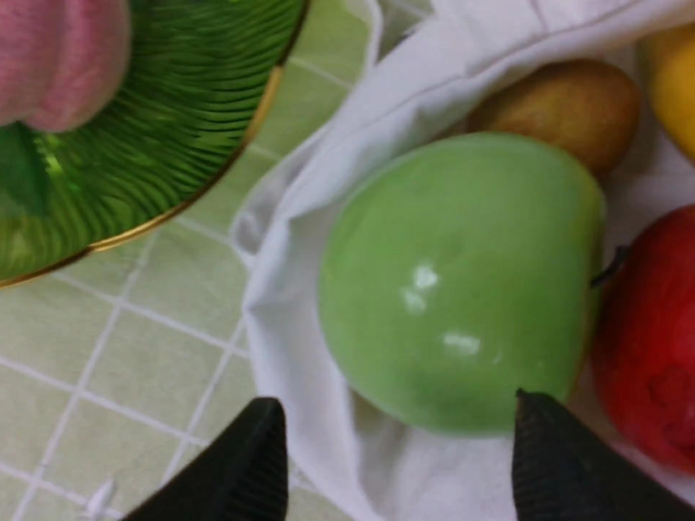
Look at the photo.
camera to the brown fruit at <559, 109> distance pls

0.201 m.

Of the spot at pixel <397, 315> and the spot at pixel <119, 399>, which lies nearer to the camera?

The spot at pixel <397, 315>.

Based on this photo, what's the distance between the green apple at <457, 283> and the brown fruit at <559, 109>?

0.082 m.

For the spot at pixel <186, 31> and the green apple at <457, 283>, how much farther from the camera is the first?

0.122 m.

Could you estimate how far the spot at pixel <260, 492> is from the camera?

0.097 m.

How far is the spot at pixel <605, 380> from where the picture was taken?

0.193 m.

